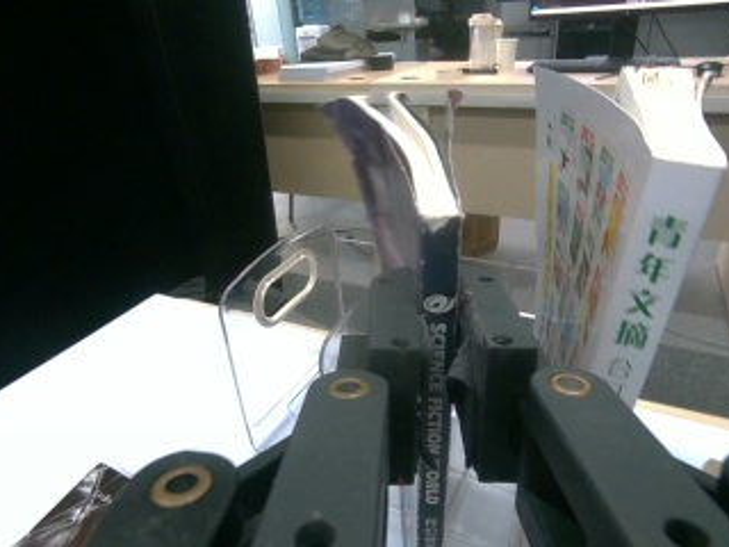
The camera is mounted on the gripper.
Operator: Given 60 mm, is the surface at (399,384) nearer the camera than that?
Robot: no
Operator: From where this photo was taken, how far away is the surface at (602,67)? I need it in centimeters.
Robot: Around 147 cm.
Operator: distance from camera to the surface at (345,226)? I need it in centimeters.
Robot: 239 cm from the camera.
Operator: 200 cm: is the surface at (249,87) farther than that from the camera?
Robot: no
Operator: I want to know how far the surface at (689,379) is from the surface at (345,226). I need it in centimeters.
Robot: That's roughly 154 cm.
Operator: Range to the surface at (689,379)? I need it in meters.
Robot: I'd estimate 1.34 m.
